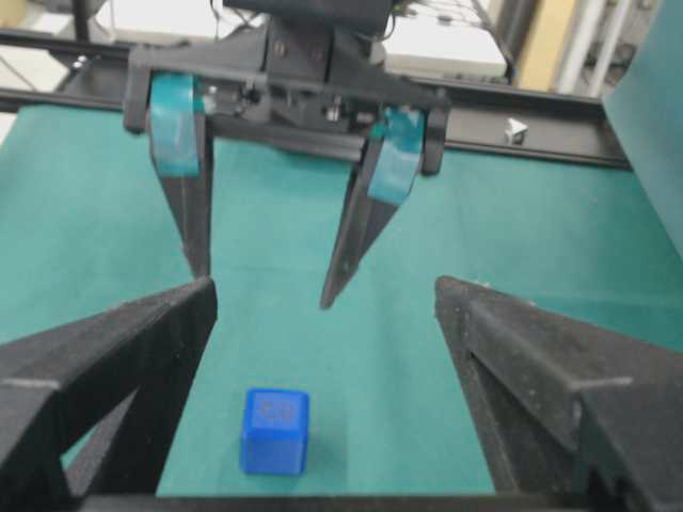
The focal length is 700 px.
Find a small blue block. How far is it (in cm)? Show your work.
Location: (275, 413)
Edge pixels: (272, 474), (276, 390)
Size in the image = sqrt((276 - 272)**2 + (474 - 390)**2) = 84 px
Real size ~ 5.4 cm
Distance from the camera = focal length * real size / size in the image = 700 * 5.4 / 84 = 45.0 cm
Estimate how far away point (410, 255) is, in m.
0.63
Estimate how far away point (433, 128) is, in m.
0.28
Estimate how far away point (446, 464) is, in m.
0.47
